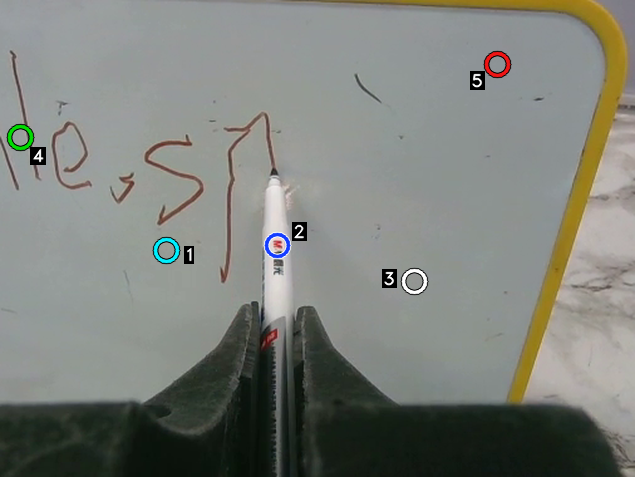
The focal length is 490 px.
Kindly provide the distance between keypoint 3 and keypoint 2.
2.9 inches
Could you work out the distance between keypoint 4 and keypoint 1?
3.3 inches
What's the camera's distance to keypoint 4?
8.7 inches
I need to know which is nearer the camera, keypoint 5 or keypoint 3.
keypoint 5
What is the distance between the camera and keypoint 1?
9.0 inches
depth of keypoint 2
6.3 inches
